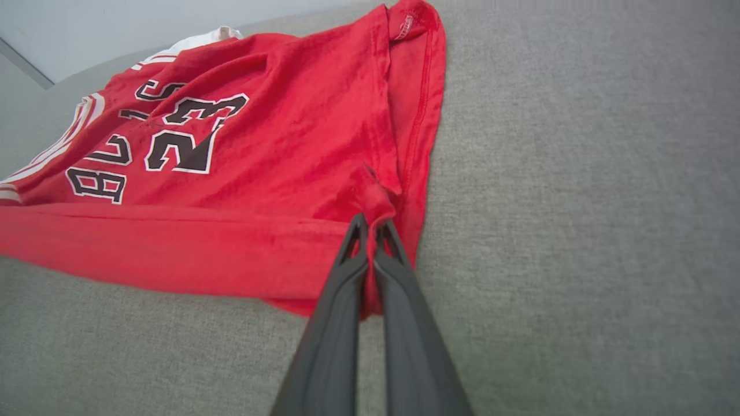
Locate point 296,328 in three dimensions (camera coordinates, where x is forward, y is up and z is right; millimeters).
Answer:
(150, -66, -39)

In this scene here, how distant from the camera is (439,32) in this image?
0.239m

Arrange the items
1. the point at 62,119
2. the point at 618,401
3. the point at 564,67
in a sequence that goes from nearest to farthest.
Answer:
the point at 618,401
the point at 564,67
the point at 62,119

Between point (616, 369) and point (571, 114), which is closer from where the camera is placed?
point (616, 369)

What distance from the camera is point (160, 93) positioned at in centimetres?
26.2

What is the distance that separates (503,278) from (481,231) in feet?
0.087

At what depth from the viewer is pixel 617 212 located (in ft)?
0.467

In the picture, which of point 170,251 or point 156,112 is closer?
point 170,251

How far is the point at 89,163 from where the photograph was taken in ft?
0.786

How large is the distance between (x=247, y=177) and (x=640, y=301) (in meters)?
0.233

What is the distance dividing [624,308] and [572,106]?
12.7cm

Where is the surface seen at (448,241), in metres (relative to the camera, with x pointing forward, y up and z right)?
(0.152, -0.020, 0.043)

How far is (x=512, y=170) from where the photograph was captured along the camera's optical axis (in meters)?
0.165

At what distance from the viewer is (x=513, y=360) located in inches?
4.88

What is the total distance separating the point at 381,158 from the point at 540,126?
10.3 cm

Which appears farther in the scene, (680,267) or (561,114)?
(561,114)

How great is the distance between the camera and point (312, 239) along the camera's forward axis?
5.87 inches

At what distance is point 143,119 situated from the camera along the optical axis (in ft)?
0.851

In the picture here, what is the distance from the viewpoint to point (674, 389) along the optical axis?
0.351 feet

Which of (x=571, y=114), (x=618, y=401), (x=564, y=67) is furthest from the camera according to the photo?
(x=564, y=67)

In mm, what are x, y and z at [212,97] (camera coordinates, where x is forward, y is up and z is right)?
(265, 103, -149)

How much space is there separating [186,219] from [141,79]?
0.267m

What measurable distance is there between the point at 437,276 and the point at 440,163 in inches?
2.79
